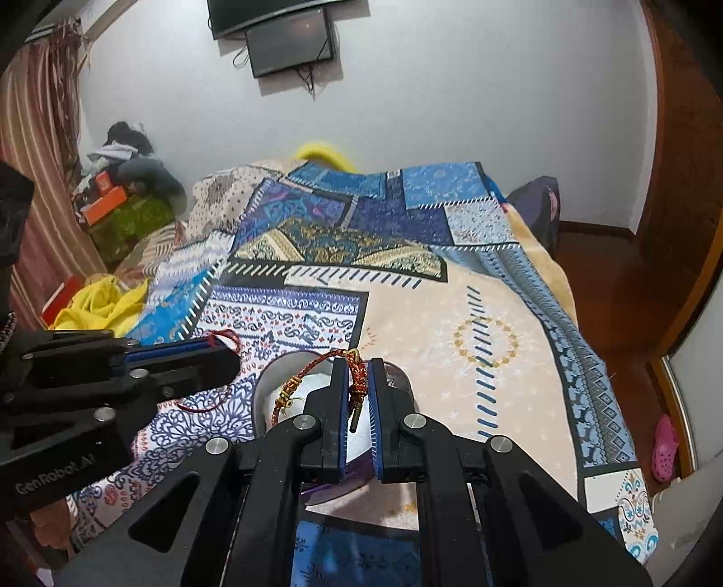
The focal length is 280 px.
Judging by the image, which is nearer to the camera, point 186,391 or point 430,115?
point 186,391

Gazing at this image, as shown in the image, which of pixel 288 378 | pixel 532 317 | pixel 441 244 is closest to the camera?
pixel 288 378

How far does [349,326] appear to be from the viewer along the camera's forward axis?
0.241 metres

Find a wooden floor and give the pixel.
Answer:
(633,316)

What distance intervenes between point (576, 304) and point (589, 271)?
0.325 meters

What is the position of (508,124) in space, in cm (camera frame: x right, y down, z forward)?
(75.4, -84.1, 99.5)

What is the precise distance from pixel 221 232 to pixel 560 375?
55.0 centimetres

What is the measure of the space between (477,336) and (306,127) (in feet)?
4.377

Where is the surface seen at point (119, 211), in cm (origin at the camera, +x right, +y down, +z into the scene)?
(-126.8, -47.4, 107.5)

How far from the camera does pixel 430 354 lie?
20.3 centimetres

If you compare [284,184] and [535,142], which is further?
[535,142]

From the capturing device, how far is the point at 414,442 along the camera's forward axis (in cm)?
7.3

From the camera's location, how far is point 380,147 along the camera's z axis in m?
1.201

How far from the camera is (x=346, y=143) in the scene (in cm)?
120.8

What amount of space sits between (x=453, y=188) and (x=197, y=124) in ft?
4.703

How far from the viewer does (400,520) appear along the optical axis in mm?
113

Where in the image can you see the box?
[267, 393]

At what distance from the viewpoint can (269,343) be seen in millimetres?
237

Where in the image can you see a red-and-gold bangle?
(359, 378)

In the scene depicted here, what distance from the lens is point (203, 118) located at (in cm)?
112.8
